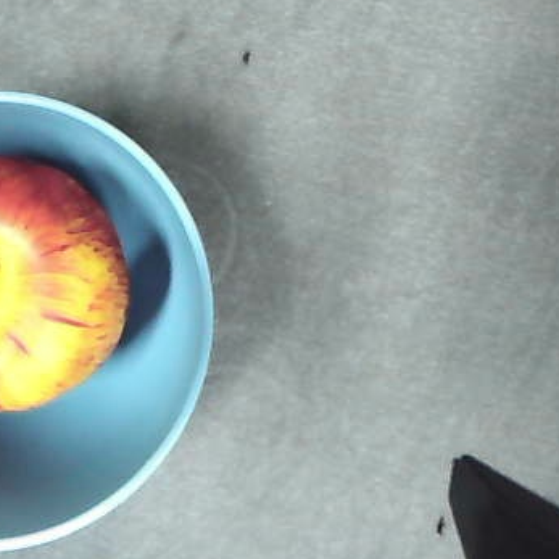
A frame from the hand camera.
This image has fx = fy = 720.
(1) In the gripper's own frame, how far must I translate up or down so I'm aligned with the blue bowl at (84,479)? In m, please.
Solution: 0.05 down
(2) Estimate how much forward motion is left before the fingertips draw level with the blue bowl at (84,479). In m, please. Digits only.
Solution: 0.07
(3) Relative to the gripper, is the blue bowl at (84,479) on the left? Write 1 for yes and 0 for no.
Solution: 1
